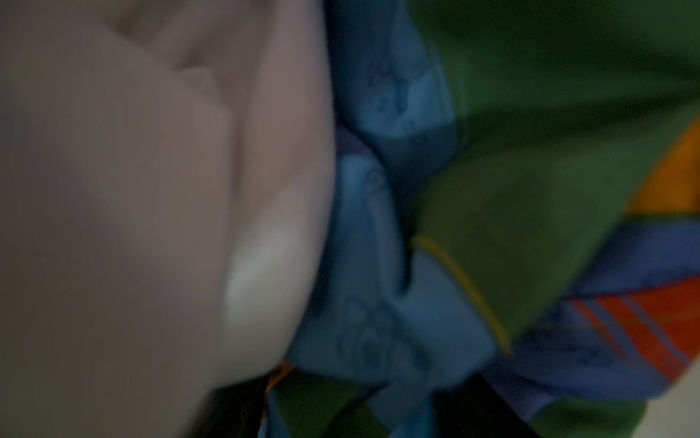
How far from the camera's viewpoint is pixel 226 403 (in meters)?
0.066

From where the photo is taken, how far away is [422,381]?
0.172 feet

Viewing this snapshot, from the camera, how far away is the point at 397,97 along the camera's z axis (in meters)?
0.055

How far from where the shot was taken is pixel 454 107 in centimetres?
5.2

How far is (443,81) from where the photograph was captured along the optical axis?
51 millimetres

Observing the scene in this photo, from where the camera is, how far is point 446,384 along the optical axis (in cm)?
5.0

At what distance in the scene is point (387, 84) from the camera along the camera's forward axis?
5.6 centimetres

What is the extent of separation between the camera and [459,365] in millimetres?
49
